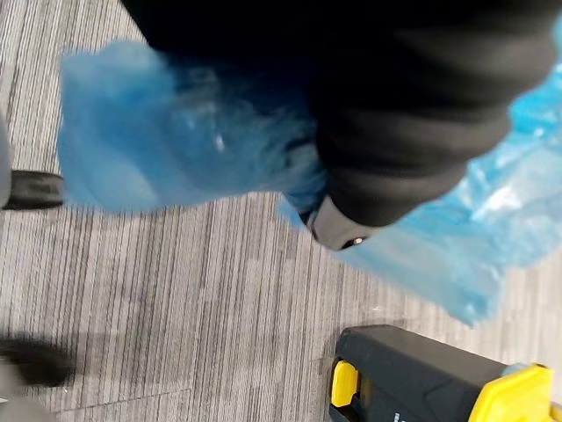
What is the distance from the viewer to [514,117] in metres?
0.108

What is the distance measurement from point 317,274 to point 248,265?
0.222 meters

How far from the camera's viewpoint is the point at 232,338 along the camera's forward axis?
650 millimetres

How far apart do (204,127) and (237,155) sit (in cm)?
1.3

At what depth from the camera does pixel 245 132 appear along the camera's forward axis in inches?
3.25

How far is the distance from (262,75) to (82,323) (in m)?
0.625

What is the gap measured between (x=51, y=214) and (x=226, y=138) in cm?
56.9

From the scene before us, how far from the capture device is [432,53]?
0.154 feet

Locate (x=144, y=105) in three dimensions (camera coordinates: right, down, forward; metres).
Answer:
(-0.040, -0.032, 0.074)

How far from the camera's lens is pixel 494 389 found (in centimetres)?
43.2

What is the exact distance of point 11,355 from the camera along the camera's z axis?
436 millimetres

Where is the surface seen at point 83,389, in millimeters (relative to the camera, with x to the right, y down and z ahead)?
(-397, 330, 508)

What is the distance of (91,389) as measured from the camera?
0.515 metres

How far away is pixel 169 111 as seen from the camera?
76 millimetres

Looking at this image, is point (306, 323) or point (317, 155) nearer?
point (317, 155)

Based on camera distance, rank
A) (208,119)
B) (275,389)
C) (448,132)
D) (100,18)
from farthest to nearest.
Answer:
(275,389) > (100,18) > (208,119) > (448,132)

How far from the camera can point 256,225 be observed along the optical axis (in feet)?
2.201

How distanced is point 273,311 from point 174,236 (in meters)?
0.322

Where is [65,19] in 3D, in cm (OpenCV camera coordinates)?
(-40.7, -36.2, 47.4)

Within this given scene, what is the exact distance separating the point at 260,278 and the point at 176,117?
2.076 feet

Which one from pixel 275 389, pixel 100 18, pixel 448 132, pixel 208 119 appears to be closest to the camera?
pixel 448 132

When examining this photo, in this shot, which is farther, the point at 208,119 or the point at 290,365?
the point at 290,365

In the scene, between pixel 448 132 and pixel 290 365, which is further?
pixel 290 365
